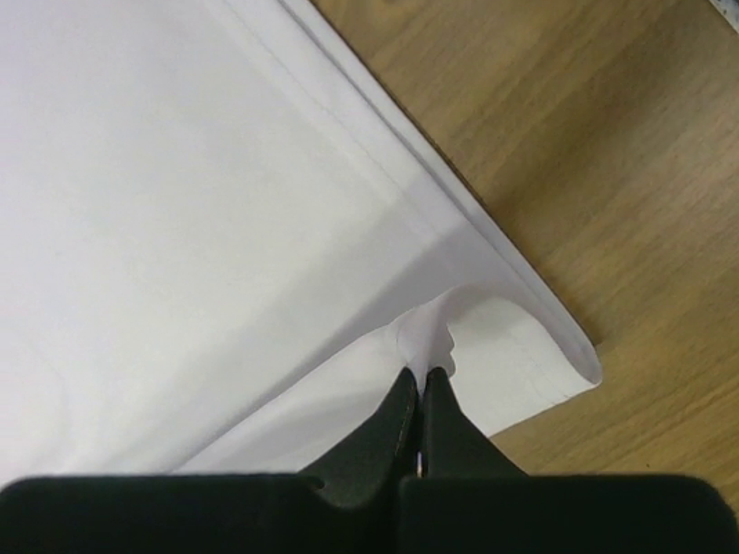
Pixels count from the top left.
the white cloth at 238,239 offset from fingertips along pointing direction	2.7 inches
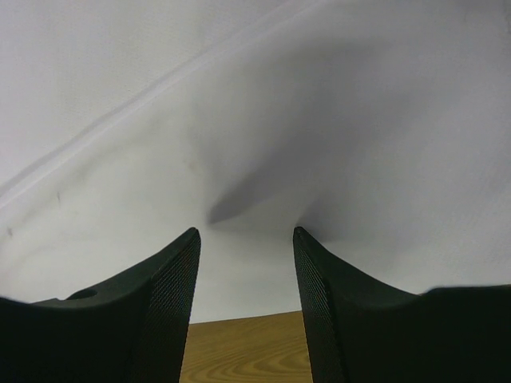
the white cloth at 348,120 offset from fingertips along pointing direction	0.6 inches
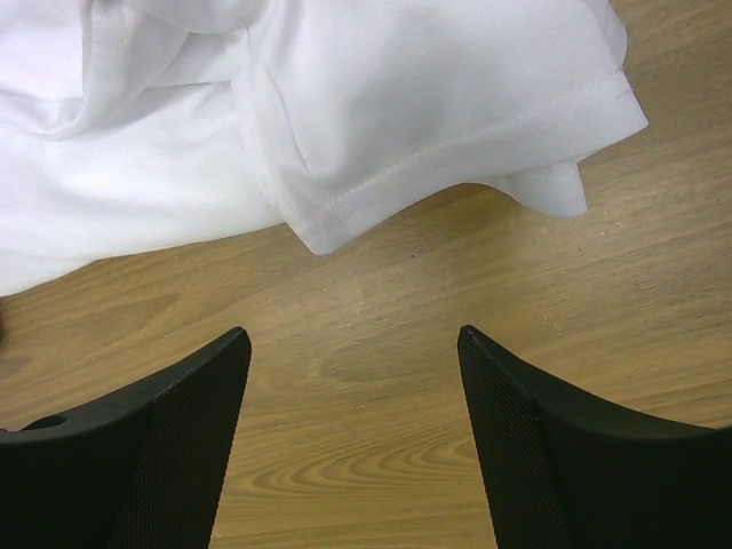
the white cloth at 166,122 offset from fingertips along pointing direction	3.3 inches
